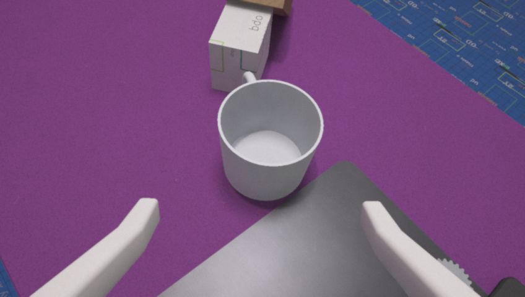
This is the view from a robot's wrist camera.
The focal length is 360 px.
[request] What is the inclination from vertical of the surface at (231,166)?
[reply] 2°
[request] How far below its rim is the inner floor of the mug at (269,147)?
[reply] 8.2cm
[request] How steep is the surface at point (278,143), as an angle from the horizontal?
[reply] 0°
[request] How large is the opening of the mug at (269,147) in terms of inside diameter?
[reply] 9.5cm
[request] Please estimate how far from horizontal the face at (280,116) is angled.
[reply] 88°
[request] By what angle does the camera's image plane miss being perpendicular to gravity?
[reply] 31°
